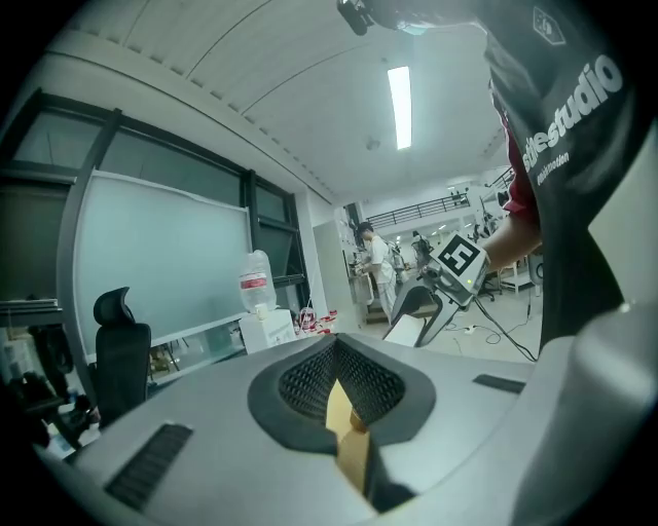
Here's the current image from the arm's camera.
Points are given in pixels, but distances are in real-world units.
Based on this photo, what's the distance between pixel x=218, y=243 and pixel x=453, y=290?
1.78 m.

Let me know the depth of pixel x=250, y=242.
1.70 m.

Pixel x=334, y=152 or pixel x=218, y=243: which one is nearer the camera?
Pixel x=218, y=243.

Depth-wise, which is further back, pixel x=368, y=191 or pixel x=453, y=290?
Pixel x=368, y=191.

